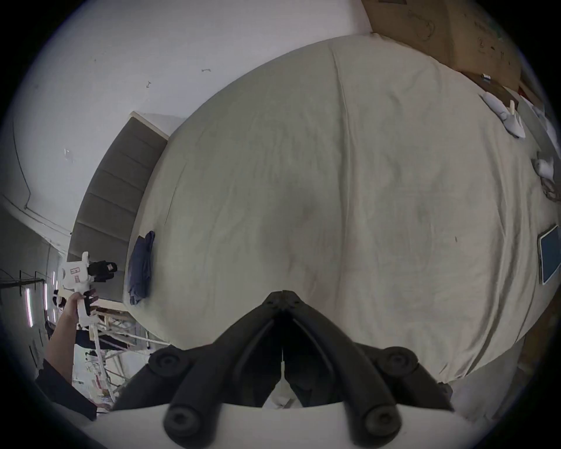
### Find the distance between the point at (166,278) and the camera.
About 34.0 centimeters.

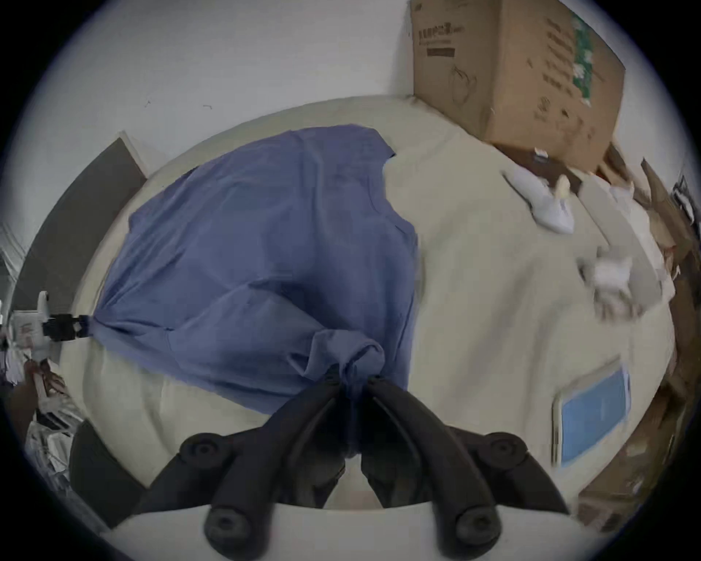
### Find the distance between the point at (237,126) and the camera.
About 66.8 centimeters.

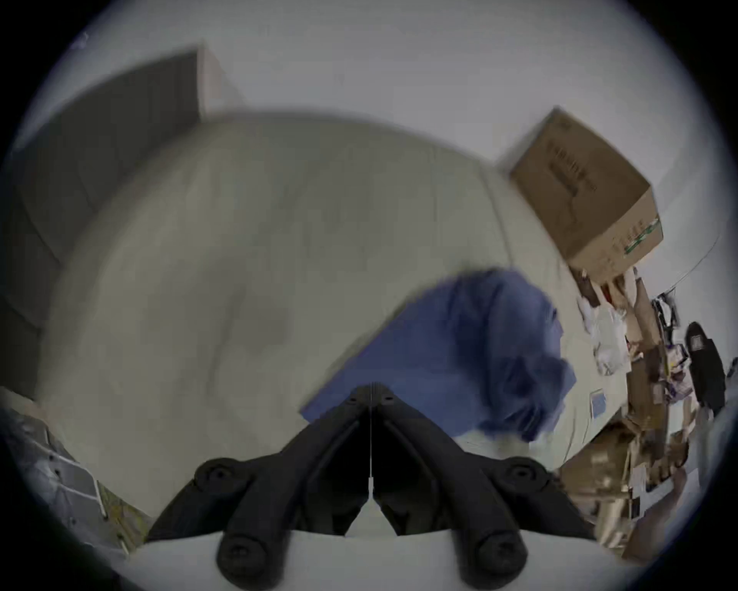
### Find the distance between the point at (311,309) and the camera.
About 26.4 centimeters.

